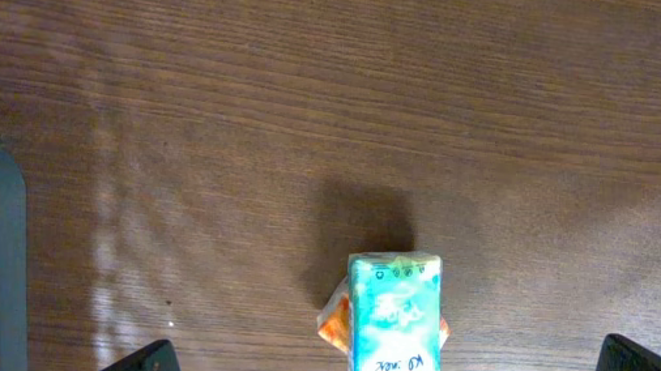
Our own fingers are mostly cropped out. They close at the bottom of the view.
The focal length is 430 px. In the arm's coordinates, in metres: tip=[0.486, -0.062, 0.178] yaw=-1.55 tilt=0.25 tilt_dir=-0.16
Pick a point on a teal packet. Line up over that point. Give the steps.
Teal packet: pixel (395, 277)
Going straight down, the gripper lands at: (376, 204)
Error right in the picture ≈ 0.010 m
Error up in the picture ≈ -0.032 m
Picture right, in the arm's axes = (cos(yaw), sin(yaw)) = (cos(-1.55), sin(-1.55)) = (0.021, -1.000)
Picture up, in the arm's axes = (-sin(yaw), cos(yaw)) = (1.000, 0.021)
Move = error right × picture right + error up × picture up = 0.010 × (0.021, -1.000) + (-0.032) × (1.000, 0.021) = (-0.032, -0.011) m
New position = tip + move = (0.486, -0.062) + (-0.032, -0.011) = (0.454, -0.073) m
Length of the move = √((-0.032)² + (-0.011)²) = 0.034 m
Lined up already (within 0.02 m)? 0.034 ≥ 0.02, so no
